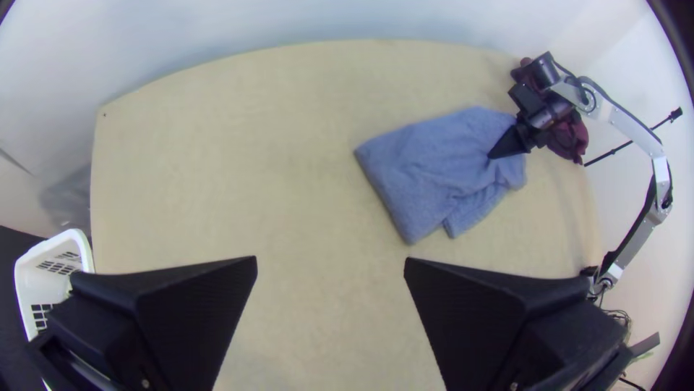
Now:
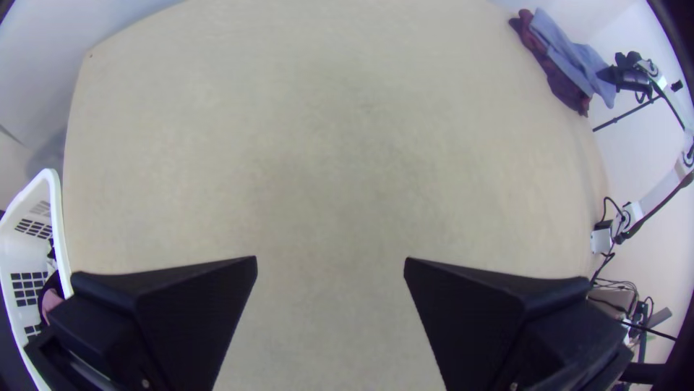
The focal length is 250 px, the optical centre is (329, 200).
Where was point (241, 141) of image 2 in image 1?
[261, 236]
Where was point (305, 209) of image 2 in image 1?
[315, 294]
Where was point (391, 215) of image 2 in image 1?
[383, 296]
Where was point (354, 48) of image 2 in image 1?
[359, 137]
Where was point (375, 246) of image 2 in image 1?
[369, 320]
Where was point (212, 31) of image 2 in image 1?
[226, 112]
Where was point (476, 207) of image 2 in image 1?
hidden
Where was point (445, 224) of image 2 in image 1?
hidden
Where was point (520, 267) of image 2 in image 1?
hidden
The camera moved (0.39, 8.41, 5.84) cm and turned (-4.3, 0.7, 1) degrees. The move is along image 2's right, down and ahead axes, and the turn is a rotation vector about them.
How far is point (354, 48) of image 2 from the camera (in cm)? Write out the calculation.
Same point in image 1: (359, 137)
Lens distortion: too large to triangulate
Depth ≈ 28.9 cm
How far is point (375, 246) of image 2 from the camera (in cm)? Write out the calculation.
Same point in image 1: (369, 320)
Lens distortion: too large to triangulate
Depth ≈ 24.5 cm
